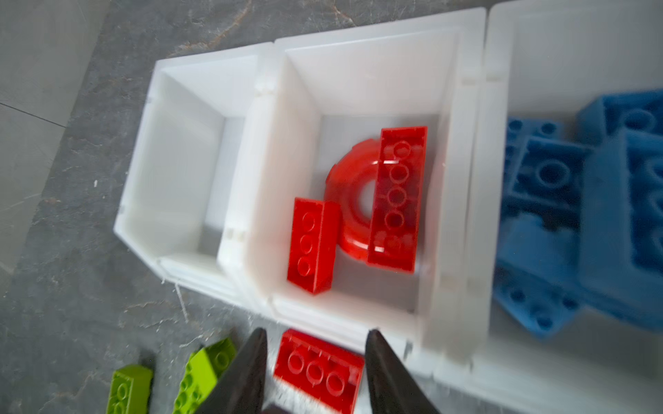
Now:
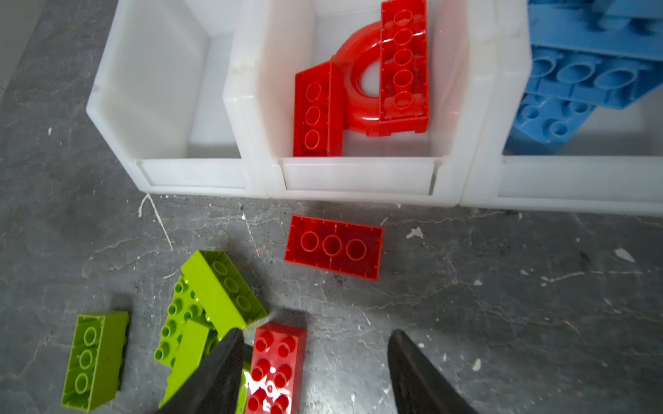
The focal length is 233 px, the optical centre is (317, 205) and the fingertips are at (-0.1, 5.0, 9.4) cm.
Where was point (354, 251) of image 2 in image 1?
[333, 384]
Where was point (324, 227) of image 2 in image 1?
[309, 352]
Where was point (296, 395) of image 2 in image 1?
out of view
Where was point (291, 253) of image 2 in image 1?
[279, 368]
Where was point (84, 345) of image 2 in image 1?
[118, 397]
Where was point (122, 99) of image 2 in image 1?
[144, 211]
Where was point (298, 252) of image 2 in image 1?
[285, 370]
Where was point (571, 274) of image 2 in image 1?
out of view
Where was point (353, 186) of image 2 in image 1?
[334, 333]
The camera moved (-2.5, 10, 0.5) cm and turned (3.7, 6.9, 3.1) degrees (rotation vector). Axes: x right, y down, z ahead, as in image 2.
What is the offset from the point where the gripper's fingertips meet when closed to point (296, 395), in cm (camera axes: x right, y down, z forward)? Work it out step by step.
In image 1: out of view, so can't triangulate
Estimated depth ≈ 15.3 cm
Right of the camera ≈ -1.4 cm
Down from the camera ≈ 11.7 cm
Offset = (right, down, depth) - fingertips = (-1.4, 11.7, 15.3) - (-0.1, 5.0, 9.4) = (-1.3, 6.7, 5.9) cm
If I closed now, would that point be between the fingertips? no
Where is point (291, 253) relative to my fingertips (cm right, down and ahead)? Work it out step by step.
In image 1: (279, 368)
Lens distortion: small
Without the rotation = (279, 368) rotated by (-3.7, -6.9, -3.1) degrees = (257, 399)
Parallax in y = 399 - 253 = 146 px
Pixels from centre = 399 - 205 = 194 px
Depth = (focal length · move down - pixels from centre · move ahead) / parallax = (233 · 10 - 194 · 0.5) / 146 = (2330 - 97) / 146 = 2233 / 146 = 15.3 cm
Right of the camera ≈ -1.7 cm
Down from the camera ≈ 2.9 cm
Offset = (right, down, depth) - fingertips = (-1.7, 2.9, 15.3) - (-0.1, 5.0, 9.4) = (-1.6, -2.1, 5.9) cm
If I closed now, would that point be between the fingertips? no
